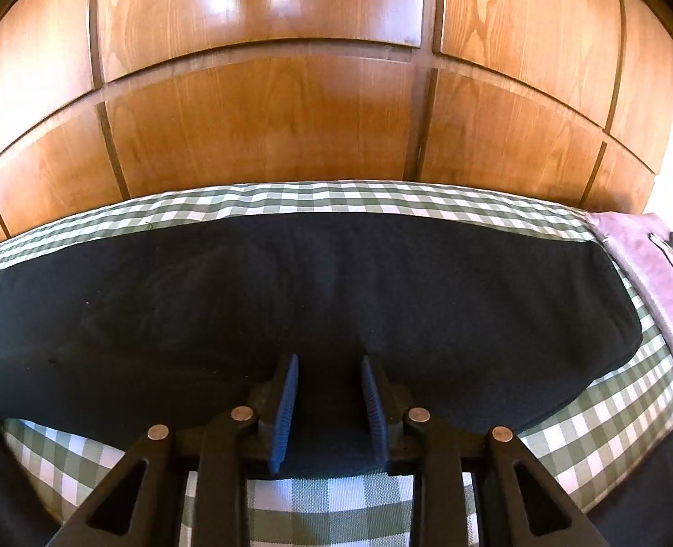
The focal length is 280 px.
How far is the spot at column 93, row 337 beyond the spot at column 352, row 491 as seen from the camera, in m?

0.031 meters

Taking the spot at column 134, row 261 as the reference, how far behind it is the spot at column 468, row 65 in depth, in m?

0.058 meters

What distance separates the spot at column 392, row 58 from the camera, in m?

0.230 meters

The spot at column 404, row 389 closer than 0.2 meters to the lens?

yes

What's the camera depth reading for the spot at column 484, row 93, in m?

0.257 meters

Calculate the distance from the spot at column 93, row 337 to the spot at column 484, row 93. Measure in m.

0.446 meters

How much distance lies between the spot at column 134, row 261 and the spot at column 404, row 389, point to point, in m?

0.203 meters

